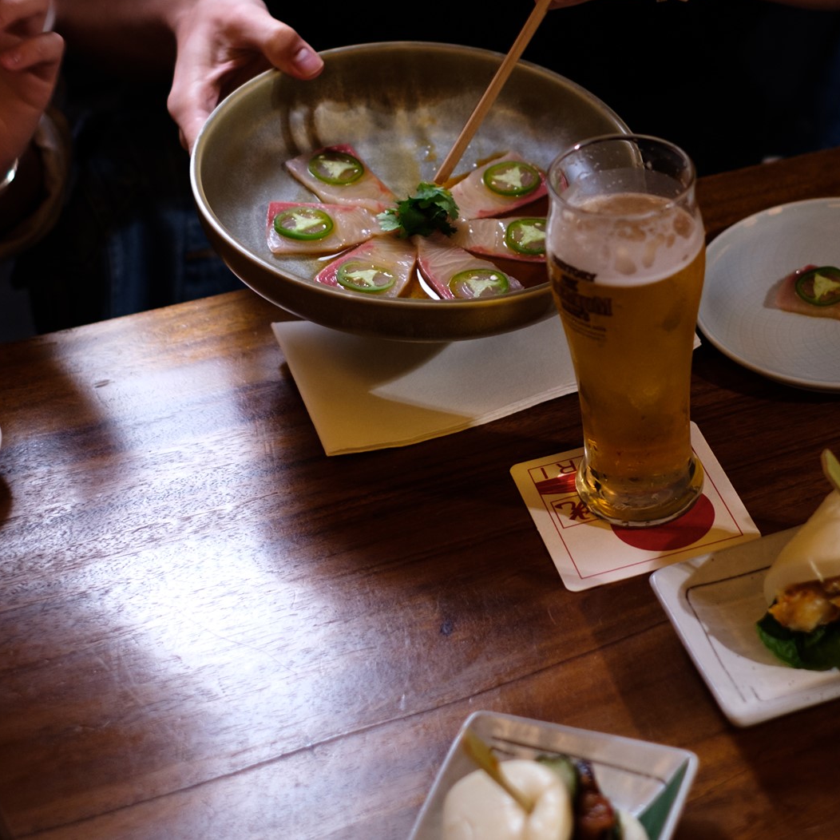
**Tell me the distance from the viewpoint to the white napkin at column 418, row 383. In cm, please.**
About 78.5 cm.

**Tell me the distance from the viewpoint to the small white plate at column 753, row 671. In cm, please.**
About 62.9 cm.

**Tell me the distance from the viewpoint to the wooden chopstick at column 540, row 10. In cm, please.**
About 79.7 cm.

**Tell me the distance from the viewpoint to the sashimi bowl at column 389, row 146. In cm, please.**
About 88.1 cm.

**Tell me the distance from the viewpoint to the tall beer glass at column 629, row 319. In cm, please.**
About 64.6 cm.

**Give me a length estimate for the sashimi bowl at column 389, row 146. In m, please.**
About 0.237 m.

